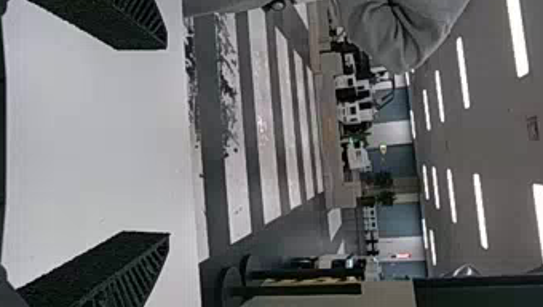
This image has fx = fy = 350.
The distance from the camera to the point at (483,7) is 4.460 m.
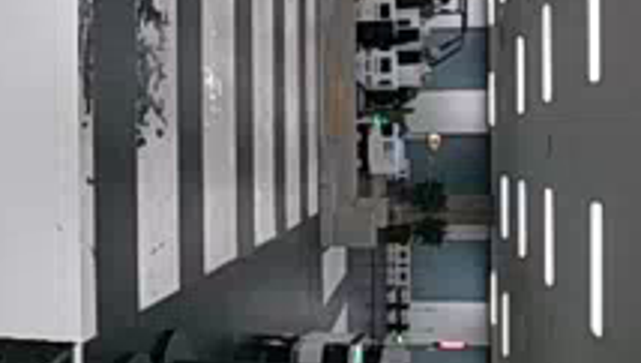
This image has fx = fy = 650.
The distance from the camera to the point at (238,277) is 3.709 m.
